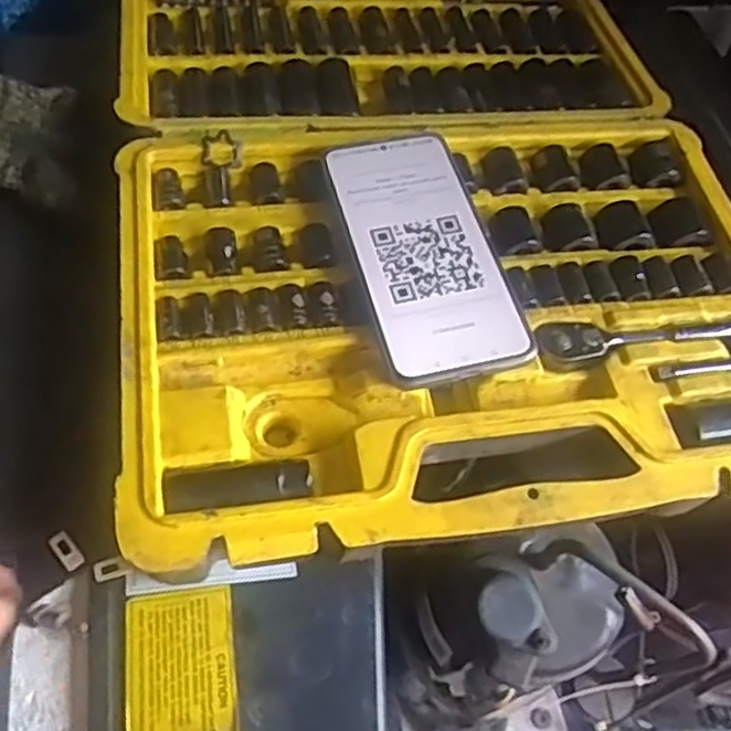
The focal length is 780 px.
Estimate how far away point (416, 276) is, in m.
0.41
